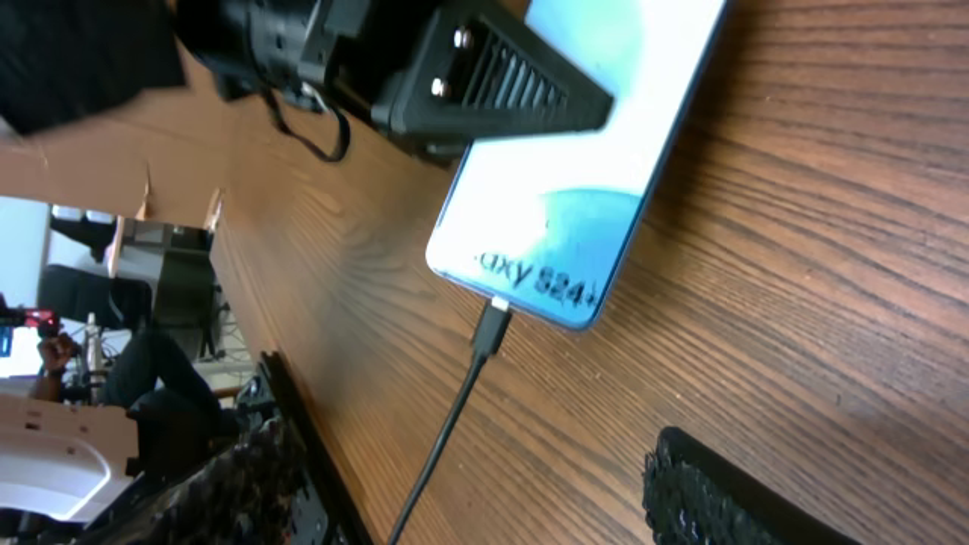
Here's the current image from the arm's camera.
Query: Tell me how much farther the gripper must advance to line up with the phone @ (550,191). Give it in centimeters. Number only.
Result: 11.9
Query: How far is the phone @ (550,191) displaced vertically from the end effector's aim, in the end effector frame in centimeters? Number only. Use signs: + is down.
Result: -1.8
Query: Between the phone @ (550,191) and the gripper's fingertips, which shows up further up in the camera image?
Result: the phone @ (550,191)
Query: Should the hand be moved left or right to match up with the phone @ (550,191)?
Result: right
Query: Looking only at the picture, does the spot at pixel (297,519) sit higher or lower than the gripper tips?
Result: lower
